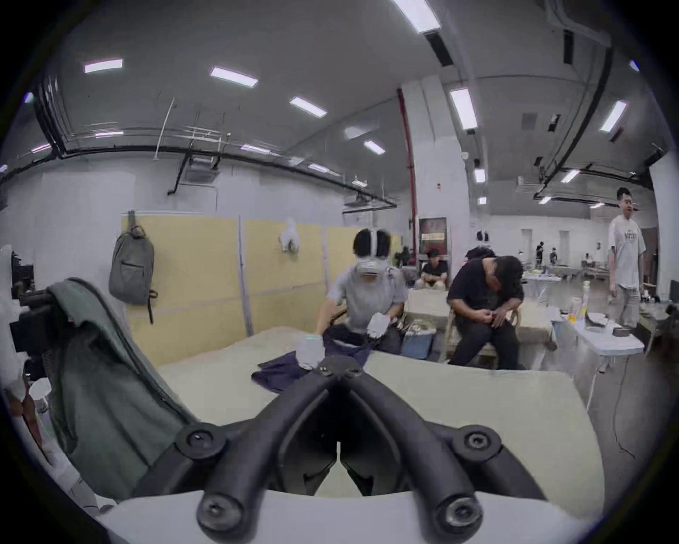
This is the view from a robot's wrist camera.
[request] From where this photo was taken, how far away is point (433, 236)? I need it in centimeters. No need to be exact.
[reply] Around 350 cm.
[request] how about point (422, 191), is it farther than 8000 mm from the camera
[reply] No.
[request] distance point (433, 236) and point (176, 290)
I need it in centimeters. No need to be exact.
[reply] Around 386 cm.
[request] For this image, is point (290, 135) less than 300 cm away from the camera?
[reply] No.
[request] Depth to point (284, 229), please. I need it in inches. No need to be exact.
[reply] Around 72 in.
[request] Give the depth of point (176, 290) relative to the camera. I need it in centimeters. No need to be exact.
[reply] Around 112 cm.
